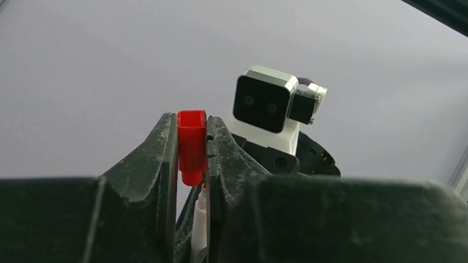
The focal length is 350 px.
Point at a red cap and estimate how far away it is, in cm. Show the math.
Position in the image: (192, 129)
Opposite edges: (191, 110), (193, 185)
Size in the image = √((193 − 191)² + (185 − 110)²) = 75 px
Actual size ≈ 3.1 cm
Depth = focal length × actual size / size in the image = 350 × 3.1 / 75 = 14.5 cm
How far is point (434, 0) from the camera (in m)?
2.52
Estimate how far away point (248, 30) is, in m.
0.74
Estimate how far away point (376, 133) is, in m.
0.71
